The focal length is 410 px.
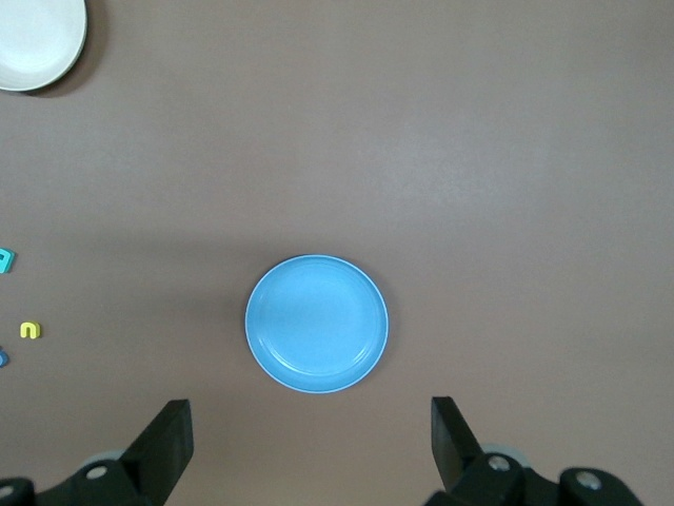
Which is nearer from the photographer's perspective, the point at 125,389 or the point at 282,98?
the point at 282,98

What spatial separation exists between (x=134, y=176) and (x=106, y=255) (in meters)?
0.122

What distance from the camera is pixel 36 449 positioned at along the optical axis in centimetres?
63.0

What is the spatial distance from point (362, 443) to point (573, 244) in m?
0.415

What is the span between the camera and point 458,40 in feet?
1.745

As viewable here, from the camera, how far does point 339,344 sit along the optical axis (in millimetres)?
582

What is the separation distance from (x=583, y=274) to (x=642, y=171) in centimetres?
15.6

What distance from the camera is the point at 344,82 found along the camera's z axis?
544mm

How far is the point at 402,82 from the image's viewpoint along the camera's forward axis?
0.541 metres

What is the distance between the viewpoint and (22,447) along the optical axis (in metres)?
0.630

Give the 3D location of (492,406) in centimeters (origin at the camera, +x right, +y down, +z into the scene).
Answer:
(22.3, 22.1, 59.0)

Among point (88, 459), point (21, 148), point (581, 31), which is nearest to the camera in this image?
point (581, 31)

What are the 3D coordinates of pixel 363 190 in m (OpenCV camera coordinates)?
(0.034, -0.088, 0.560)

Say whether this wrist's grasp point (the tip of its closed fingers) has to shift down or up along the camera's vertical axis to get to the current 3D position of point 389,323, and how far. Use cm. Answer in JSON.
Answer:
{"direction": "down", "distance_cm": 3.7}

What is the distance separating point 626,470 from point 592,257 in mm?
323

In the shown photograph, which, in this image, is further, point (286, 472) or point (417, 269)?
point (286, 472)

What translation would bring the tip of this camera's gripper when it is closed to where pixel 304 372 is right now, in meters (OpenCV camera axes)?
(-0.039, 0.110, 0.422)

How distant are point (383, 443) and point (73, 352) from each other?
48.5cm

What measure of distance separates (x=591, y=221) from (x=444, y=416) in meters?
0.532

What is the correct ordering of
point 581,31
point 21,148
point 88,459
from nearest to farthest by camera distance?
1. point 581,31
2. point 21,148
3. point 88,459

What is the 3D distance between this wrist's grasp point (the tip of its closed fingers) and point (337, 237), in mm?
414

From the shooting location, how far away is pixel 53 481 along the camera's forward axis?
0.635 meters

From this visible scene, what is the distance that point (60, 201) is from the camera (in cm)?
57.9

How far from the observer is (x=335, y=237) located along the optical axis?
570mm

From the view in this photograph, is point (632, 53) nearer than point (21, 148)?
Yes

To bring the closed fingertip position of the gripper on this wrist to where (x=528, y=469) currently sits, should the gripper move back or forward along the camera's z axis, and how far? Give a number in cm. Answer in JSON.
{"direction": "back", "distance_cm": 5.8}

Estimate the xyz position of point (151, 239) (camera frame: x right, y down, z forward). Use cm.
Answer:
(-26.9, -2.1, 58.1)
